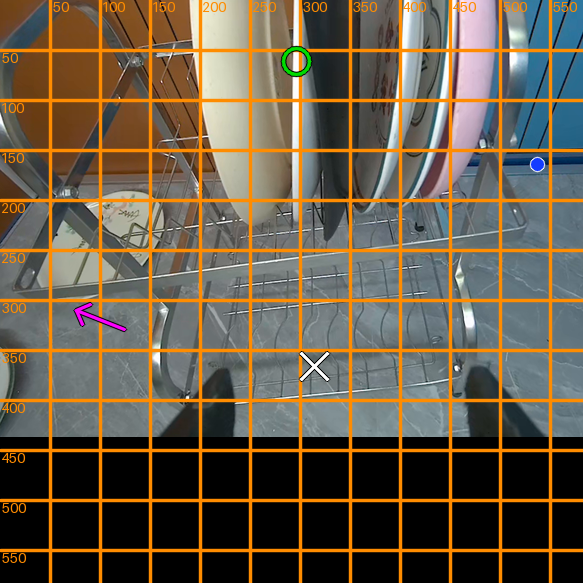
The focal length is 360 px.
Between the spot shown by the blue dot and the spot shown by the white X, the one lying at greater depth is the spot shown by the blue dot.
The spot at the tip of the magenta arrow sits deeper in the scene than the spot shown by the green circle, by 18.5 inches.
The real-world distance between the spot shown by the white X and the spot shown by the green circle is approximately 16.6 inches.
